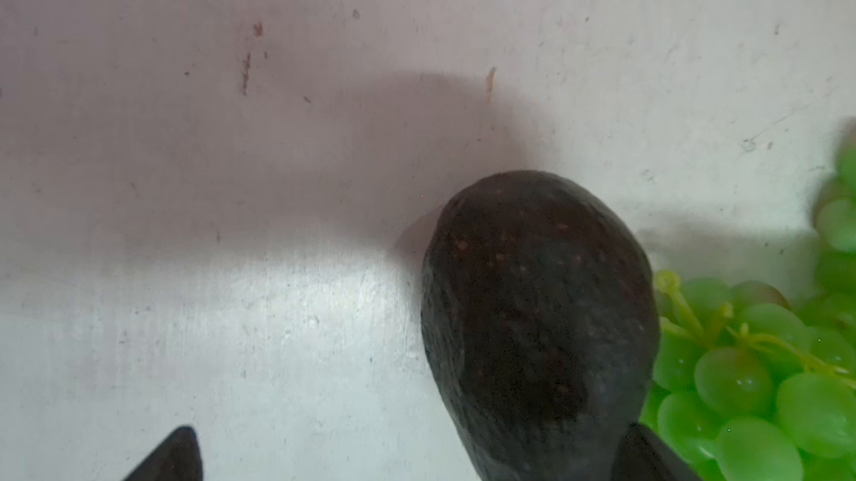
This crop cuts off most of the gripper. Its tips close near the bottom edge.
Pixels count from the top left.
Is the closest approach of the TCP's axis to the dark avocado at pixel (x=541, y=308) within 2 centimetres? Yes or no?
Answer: No.
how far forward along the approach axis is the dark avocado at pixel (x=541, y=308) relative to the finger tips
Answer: 2.3 centimetres.
